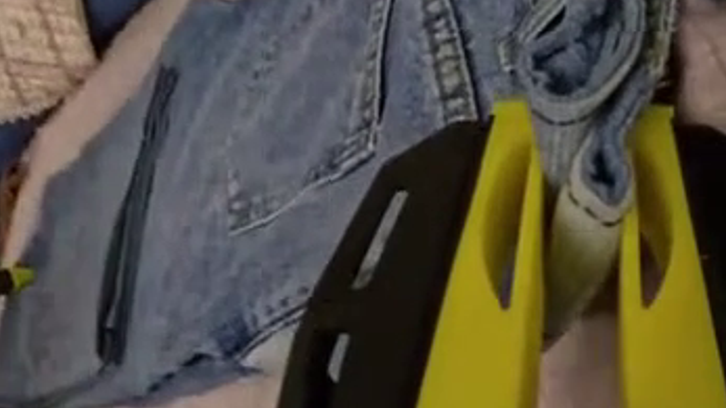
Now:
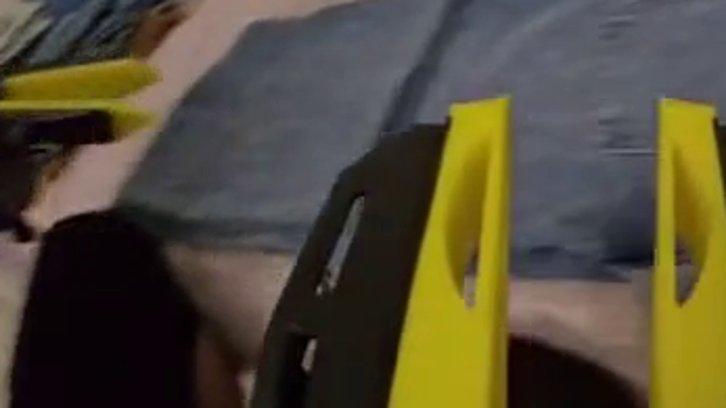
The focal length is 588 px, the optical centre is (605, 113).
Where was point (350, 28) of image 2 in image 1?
[110, 149]
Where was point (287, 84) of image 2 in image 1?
[79, 226]
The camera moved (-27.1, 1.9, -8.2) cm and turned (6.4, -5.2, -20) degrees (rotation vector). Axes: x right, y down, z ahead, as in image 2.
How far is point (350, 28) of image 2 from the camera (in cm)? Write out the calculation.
Match in image 1: (110, 149)
Lens distortion: too large to triangulate
Depth ≈ 84.0 cm
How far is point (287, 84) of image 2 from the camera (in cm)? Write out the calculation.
Match in image 1: (79, 226)
Lens distortion: too large to triangulate
Depth ≈ 79.9 cm
